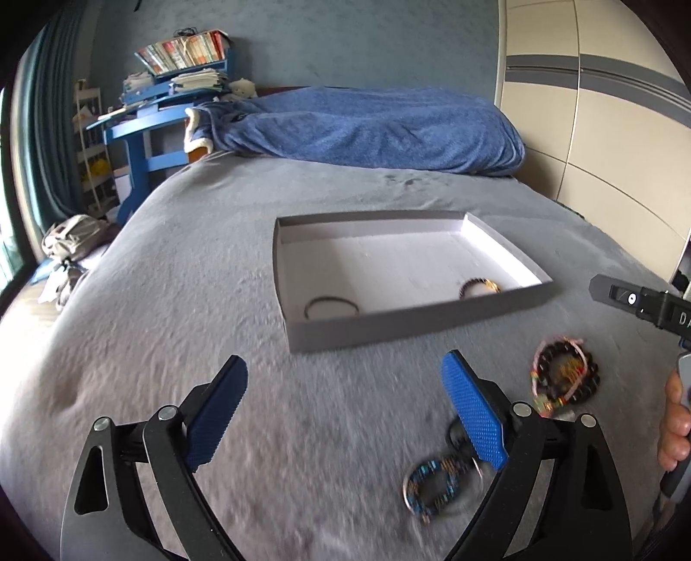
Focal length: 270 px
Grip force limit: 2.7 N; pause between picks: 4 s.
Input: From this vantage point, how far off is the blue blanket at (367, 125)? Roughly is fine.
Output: 861 millimetres.
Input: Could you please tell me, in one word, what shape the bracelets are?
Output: Round
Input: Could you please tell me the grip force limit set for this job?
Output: 2.7 N
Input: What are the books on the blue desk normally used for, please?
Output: Reading
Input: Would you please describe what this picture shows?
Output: A gripper is held over a grey-covered bed with a shallow open box and several bracelets on it, with a rolled blue blanket, a blue desk with books and pale cabinets behind.
